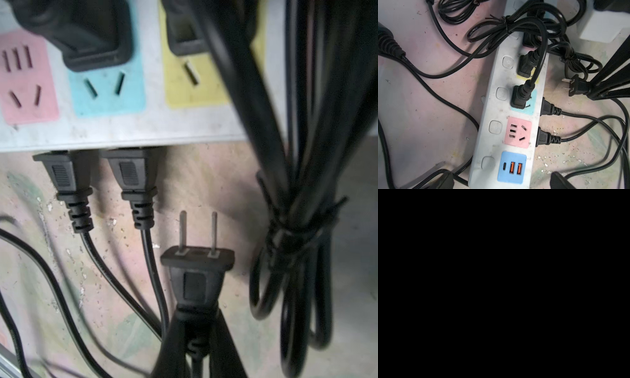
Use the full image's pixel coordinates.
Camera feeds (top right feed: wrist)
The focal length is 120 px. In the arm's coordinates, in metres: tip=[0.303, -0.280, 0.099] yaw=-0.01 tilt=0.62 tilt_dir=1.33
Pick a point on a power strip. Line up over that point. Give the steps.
Power strip: pixel (507, 116)
Spot straight below the gripper: (495, 155)
Error right in the picture ≈ 0.015 m
Error up in the picture ≈ 0.044 m
Picture right, in the arm's axes = (cos(yaw), sin(yaw)) = (cos(-0.01), sin(-0.01)) = (1.000, -0.010)
Picture up, in the arm's axes = (-sin(yaw), cos(yaw)) = (0.010, 1.000)
Move = error right · picture right + error up · picture up = 0.015 · (1.000, -0.010) + 0.044 · (0.010, 1.000) = (0.015, 0.044) m
Goal = tip + move = (0.303, -0.280) + (0.015, 0.044) = (0.318, -0.236) m
Distance to move = √(0.015² + 0.044²) = 0.046 m
Lined up already (within 0.02 m)? 0.046 ≥ 0.02, so no
